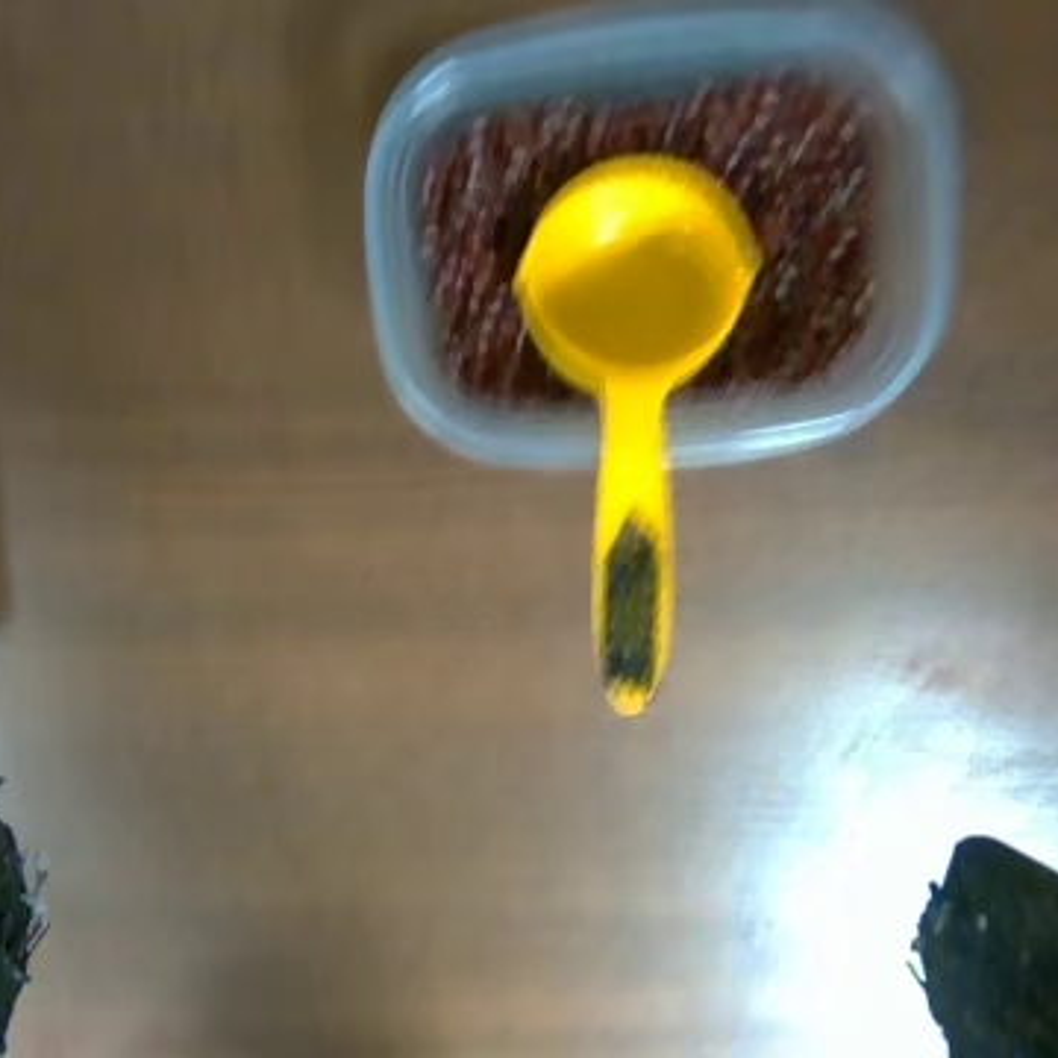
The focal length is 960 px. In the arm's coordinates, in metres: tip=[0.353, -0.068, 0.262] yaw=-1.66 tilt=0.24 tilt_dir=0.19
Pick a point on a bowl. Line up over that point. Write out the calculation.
Bowl: at (603, 54)
Spot straight below the gripper: (543, 483)
Error right in the picture ≈ 0.016 m
Error up in the picture ≈ 0.130 m
Picture right, in the arm's axes = (cos(yaw), sin(yaw)) = (cos(-1.66), sin(-1.66)) = (-0.089, -0.996)
Picture up, in the arm's axes = (-sin(yaw), cos(yaw)) = (0.996, -0.089)
Move = error right * picture right + error up * picture up = 0.016 * (-0.089, -0.996) + 0.130 * (0.996, -0.089) = (0.128, -0.028) m
Target = tip + move = (0.353, -0.068) + (0.128, -0.028) = (0.481, -0.096) m
Length of the move = sqrt(0.128^2 + (-0.028)^2) = 0.131 m
Lined up before the move (within 0.02 m)? 0.131 >= 0.02, so no
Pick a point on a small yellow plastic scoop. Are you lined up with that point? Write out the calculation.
Small yellow plastic scoop: at (636, 268)
Spot straight below the gripper: (543, 483)
Error right in the picture ≈ 0.028 m
Error up in the picture ≈ 0.075 m
Picture right, in the arm's axes = (cos(yaw), sin(yaw)) = (cos(-1.66), sin(-1.66)) = (-0.089, -0.996)
Picture up, in the arm's axes = (-sin(yaw), cos(yaw)) = (0.996, -0.089)
Move = error right * picture right + error up * picture up = 0.028 * (-0.089, -0.996) + 0.075 * (0.996, -0.089) = (0.072, -0.035) m
Target = tip + move = (0.353, -0.068) + (0.072, -0.035) = (0.425, -0.103) m
Length of the move = sqrt(0.072^2 + (-0.035)^2) = 0.080 m
Lined up (within 0.02 m)? 0.080 >= 0.02, so no
